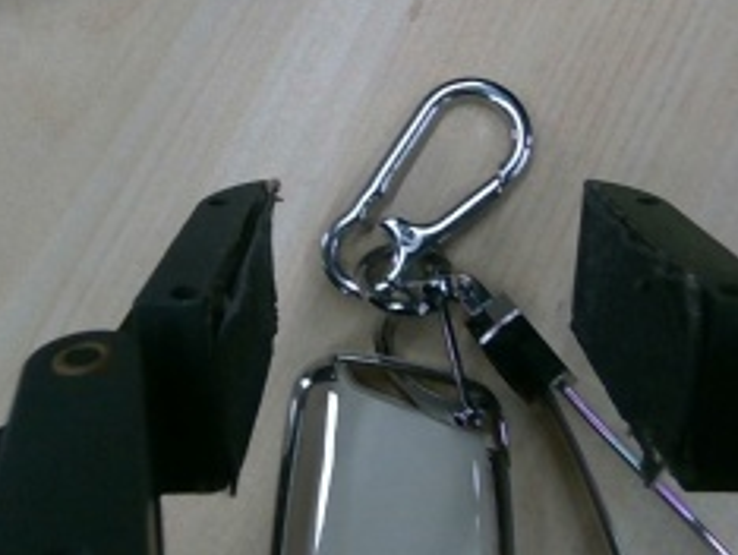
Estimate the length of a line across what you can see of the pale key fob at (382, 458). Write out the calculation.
True size ≈ 3.7 cm
Opposite edges: (285, 458), (506, 458)
Apparent size = 506 - 285 = 221 px
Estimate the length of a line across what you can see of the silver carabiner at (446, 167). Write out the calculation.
True size ≈ 4.5 cm
Opposite edges: (359, 296), (500, 90)
Apparent size = √((500 - 359)² + (296 - 90)²) = 250 px
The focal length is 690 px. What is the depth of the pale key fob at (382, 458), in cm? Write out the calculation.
Distance from the camera = focal length · true size / apparent size = 690 · 3.7 / 221 = 11.6 cm
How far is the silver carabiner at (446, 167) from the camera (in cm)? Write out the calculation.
Distance from the camera = focal length · true size / apparent size = 690 · 4.5 / 250 = 12.4 cm
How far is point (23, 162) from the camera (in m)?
0.14
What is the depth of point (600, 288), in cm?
9.1
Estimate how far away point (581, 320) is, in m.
0.10
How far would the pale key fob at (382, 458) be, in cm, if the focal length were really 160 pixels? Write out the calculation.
Distance from the camera = focal length · true size / apparent size = 160 · 3.7 / 221 = 2.7 cm
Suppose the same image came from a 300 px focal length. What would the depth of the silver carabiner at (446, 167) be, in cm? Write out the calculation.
Distance from the camera = focal length · true size / apparent size = 300 · 4.5 / 250 = 5.4 cm
